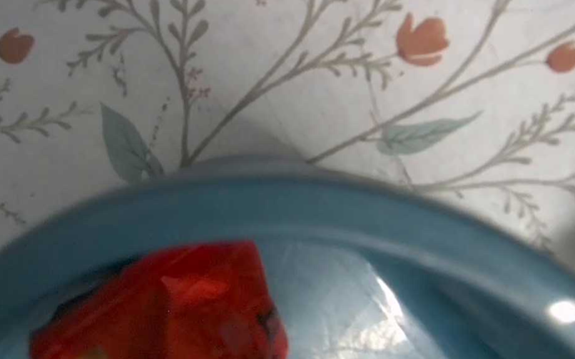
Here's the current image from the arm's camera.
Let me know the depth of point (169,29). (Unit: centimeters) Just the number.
9.5
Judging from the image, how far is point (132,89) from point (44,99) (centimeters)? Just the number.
2.3
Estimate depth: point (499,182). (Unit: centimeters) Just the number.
11.3
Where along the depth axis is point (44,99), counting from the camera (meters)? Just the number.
0.095
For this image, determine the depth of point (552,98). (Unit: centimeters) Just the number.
10.9
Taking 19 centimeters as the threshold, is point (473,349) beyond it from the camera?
No.
